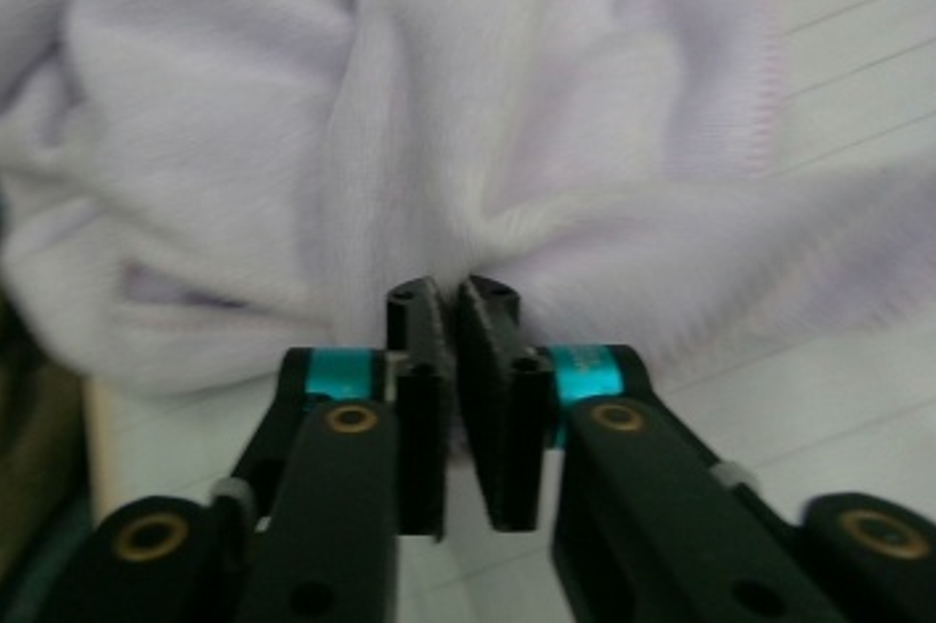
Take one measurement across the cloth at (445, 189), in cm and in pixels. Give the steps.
Actual size ~ 22.6 cm
Opposite edges: (1, 189), (894, 189)
Size in pixels = 894 - 1 = 893 px
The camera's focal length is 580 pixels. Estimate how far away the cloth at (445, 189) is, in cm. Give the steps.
Distance from the camera = focal length * actual size / size in pixels = 580 * 22.6 / 893 = 14.7 cm
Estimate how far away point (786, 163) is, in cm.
13.8
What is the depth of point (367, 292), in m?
0.124
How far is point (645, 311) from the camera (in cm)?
10.6
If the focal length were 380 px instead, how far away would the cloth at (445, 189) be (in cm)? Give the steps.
Distance from the camera = focal length * actual size / size in pixels = 380 * 22.6 / 893 = 9.6 cm
